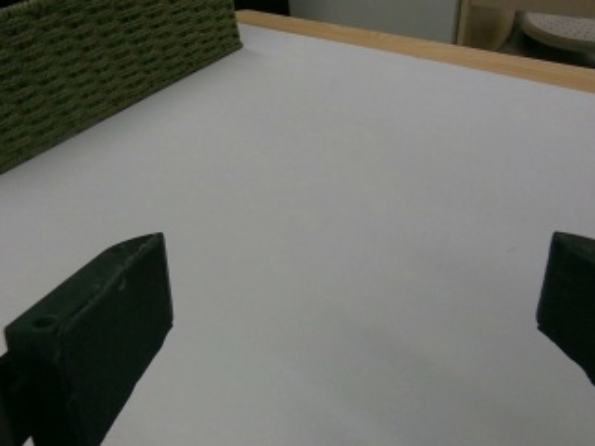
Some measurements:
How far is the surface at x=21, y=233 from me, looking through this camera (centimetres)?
Roughly 32 cm.
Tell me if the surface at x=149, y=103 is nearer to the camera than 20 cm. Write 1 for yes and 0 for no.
0
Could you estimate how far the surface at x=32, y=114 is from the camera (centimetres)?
39 cm or so.
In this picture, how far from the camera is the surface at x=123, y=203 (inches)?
Around 13 in.
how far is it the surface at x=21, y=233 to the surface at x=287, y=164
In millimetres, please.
Around 214 mm, point to point.
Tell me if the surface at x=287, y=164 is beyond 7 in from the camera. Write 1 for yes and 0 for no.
1
